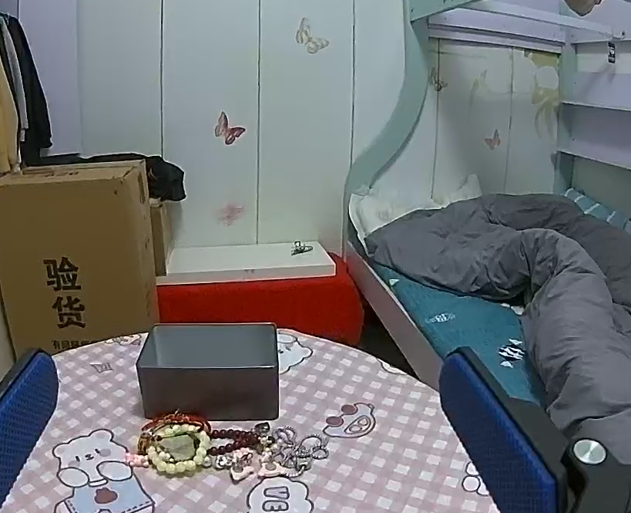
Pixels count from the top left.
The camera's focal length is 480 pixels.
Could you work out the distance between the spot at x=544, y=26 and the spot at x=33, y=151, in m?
2.33m
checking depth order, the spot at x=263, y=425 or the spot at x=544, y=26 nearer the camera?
the spot at x=263, y=425
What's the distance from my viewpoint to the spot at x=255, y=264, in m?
1.80m
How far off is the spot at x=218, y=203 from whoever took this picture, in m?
1.95m
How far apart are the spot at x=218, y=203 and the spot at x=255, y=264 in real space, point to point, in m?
0.34m
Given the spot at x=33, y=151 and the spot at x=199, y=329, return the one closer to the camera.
the spot at x=199, y=329
